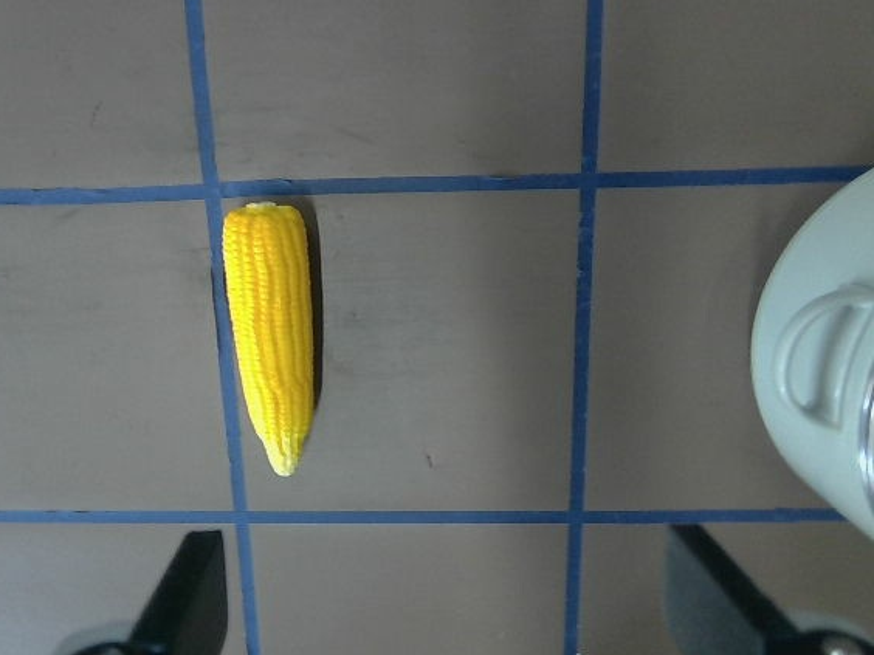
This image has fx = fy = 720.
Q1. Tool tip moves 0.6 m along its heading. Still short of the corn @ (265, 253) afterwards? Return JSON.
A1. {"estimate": false}

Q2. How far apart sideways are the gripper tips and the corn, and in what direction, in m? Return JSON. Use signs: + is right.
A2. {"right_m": -0.081}

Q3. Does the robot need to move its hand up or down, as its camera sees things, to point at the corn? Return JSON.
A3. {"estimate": "up"}

